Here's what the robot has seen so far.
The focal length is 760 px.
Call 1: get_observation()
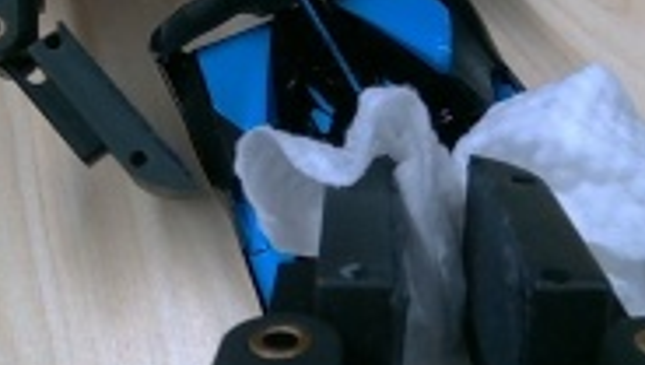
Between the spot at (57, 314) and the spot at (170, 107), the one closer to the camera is the spot at (57, 314).
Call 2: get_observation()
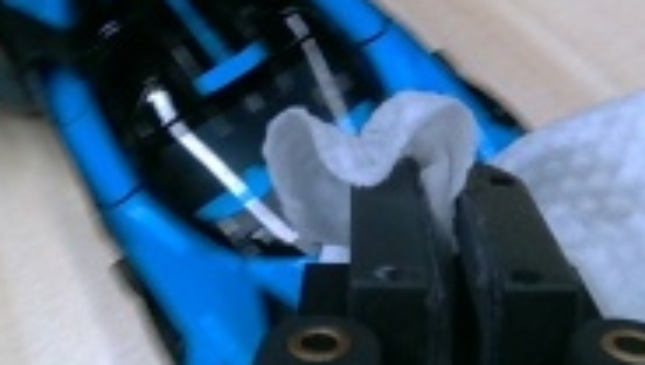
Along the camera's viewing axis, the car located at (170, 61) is 15.0 centimetres out.
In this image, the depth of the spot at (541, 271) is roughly 7.3 centimetres.
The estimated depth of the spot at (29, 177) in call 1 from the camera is 19.4 centimetres.
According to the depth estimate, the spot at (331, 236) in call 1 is 8.2 centimetres from the camera.
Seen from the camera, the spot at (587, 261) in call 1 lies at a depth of 7.3 centimetres.
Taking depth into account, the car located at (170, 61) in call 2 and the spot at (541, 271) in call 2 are 9.8 centimetres apart.
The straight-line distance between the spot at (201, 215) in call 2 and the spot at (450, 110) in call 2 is 4.9 centimetres.
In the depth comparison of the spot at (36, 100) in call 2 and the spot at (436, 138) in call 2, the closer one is the spot at (436, 138) in call 2.
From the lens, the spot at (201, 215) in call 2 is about 13.2 centimetres away.
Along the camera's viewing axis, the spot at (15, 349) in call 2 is 14.6 centimetres out.
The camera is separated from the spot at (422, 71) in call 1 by 15.5 centimetres.
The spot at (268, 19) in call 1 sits 16.8 centimetres from the camera.
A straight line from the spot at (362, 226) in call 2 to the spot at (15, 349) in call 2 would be 9.1 centimetres long.
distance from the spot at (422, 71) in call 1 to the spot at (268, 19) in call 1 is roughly 3.7 centimetres
